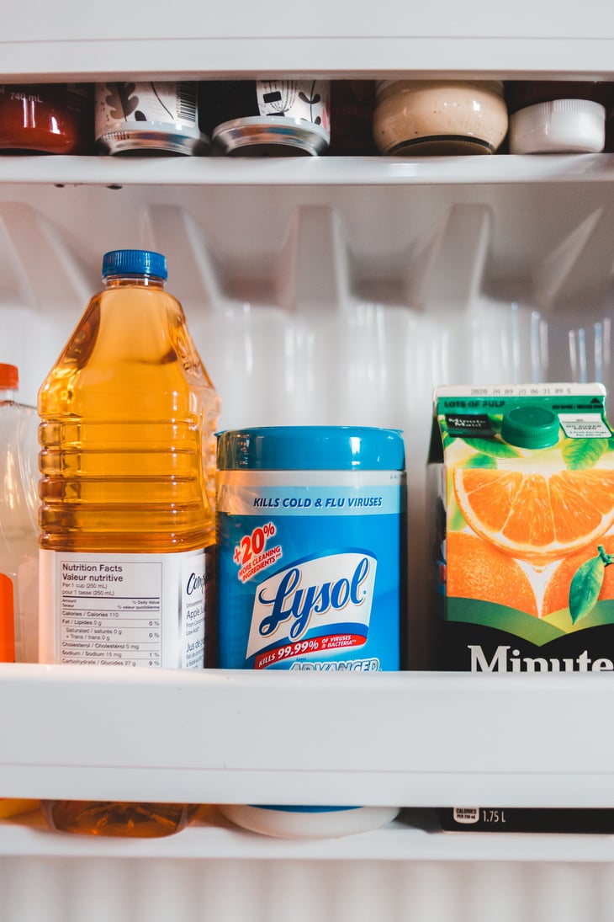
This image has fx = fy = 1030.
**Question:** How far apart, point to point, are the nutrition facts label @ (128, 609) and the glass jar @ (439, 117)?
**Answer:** approx. 310mm

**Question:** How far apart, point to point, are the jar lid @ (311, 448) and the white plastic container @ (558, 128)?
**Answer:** approx. 221mm

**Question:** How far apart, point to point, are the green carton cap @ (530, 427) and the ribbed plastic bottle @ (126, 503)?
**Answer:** approx. 228mm

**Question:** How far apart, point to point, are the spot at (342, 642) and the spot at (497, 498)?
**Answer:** approx. 113mm

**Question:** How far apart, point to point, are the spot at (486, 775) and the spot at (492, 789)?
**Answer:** approx. 9mm

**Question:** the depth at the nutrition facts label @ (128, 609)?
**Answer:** approx. 529mm

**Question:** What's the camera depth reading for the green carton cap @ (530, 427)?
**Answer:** approx. 573mm

